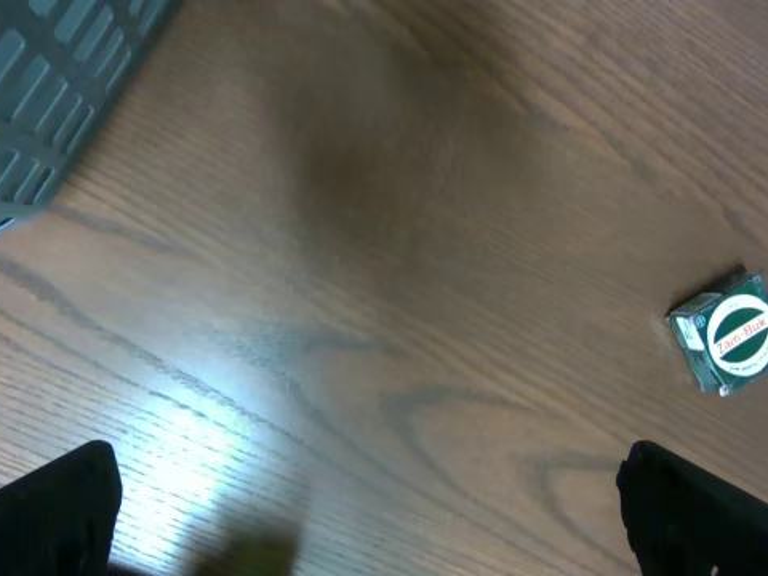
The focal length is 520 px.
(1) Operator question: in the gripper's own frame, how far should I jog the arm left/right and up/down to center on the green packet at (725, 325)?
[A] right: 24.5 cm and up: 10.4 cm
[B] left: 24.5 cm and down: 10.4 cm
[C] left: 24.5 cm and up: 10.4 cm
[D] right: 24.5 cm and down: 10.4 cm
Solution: [D] right: 24.5 cm and down: 10.4 cm
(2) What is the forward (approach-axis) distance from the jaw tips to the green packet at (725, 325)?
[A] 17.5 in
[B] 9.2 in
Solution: [B] 9.2 in
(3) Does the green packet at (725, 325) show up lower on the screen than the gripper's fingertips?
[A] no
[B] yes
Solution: [A] no
